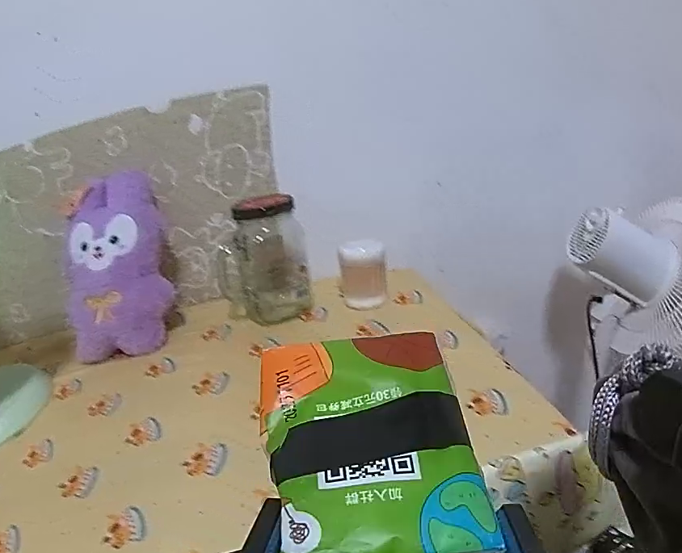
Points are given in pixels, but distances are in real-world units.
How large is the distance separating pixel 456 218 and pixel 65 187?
557 mm

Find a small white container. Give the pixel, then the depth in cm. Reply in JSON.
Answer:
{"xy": [362, 276], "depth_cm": 58.9}

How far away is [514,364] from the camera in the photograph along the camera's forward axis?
33.59 inches

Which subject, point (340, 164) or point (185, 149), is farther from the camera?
point (340, 164)

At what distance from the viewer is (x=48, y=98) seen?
0.54 meters

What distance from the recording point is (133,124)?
584 millimetres

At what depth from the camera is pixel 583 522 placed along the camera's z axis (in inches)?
8.27

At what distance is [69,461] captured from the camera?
37.8 cm

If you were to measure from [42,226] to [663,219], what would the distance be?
2.971 feet

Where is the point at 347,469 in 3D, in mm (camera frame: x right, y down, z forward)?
(1, 44, 108)

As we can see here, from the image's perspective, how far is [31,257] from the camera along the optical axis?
1.944 ft

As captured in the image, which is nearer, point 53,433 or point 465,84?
point 53,433

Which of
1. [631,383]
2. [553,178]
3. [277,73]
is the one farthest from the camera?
[553,178]

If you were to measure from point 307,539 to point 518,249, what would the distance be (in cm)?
75.1

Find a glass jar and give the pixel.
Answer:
(269,260)

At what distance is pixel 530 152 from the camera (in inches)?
28.57

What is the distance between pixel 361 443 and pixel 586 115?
0.79 metres

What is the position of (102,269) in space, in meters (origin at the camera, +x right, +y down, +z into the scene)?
(-0.275, -0.020, 0.530)

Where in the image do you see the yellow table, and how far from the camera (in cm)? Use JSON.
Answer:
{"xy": [5, 506], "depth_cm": 32.5}

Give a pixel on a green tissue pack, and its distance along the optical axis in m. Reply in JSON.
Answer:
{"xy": [376, 458], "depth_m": 0.109}

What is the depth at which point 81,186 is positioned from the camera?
23.13 inches

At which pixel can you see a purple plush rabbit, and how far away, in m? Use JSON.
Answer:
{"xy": [114, 272], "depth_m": 0.531}
